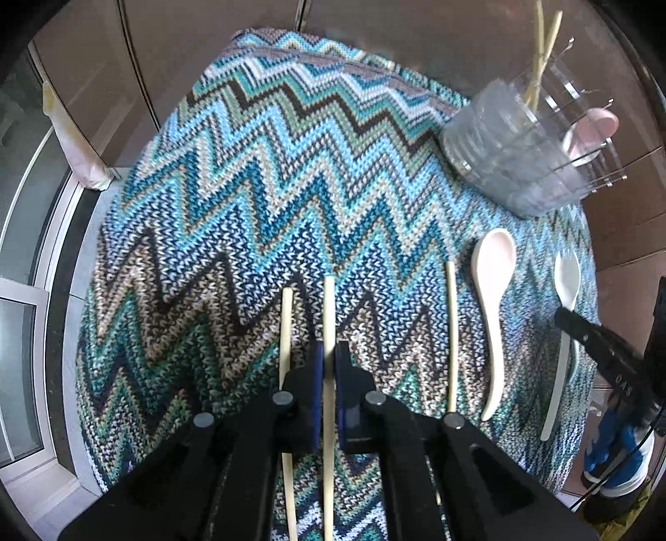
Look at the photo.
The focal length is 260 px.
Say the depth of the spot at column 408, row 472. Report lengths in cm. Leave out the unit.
4.7

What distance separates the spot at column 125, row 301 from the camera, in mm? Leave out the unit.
108

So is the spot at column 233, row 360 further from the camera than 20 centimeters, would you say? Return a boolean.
False

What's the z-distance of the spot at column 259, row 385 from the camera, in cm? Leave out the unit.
13.0

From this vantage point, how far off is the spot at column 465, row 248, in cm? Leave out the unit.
18.5

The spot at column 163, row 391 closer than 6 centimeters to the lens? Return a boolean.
False

